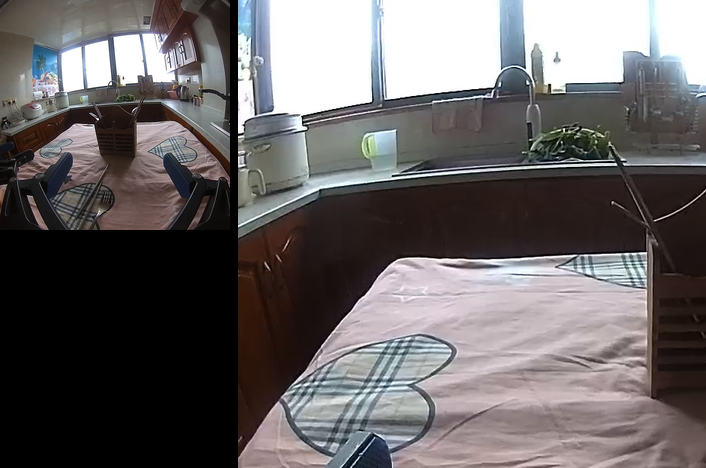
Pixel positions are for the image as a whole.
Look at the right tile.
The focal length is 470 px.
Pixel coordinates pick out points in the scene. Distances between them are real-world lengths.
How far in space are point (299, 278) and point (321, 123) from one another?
3.298 feet

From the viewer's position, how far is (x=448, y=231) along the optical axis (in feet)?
5.313

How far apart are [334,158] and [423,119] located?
0.490 m

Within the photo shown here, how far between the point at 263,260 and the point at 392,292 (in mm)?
816

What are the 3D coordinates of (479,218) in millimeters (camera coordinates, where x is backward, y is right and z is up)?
(-1588, 23, 52)

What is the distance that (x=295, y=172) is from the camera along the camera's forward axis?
69.87 inches

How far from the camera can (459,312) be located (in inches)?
23.70

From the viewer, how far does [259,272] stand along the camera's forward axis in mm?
1302

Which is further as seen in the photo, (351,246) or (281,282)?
(351,246)

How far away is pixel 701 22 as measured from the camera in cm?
194.3

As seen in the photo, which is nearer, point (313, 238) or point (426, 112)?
point (313, 238)

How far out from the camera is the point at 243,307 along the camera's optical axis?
1.210m

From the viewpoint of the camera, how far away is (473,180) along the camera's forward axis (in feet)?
5.069

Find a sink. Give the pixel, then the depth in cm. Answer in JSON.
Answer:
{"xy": [519, 165], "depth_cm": 160.9}

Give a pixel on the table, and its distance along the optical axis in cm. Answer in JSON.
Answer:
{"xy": [510, 409], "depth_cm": 38.5}

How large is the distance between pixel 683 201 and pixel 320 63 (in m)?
1.955

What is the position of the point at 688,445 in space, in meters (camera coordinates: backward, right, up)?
(-0.305, 0.161, -0.160)

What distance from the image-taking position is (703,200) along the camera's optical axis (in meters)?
0.388

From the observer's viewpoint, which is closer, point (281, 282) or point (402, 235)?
point (281, 282)
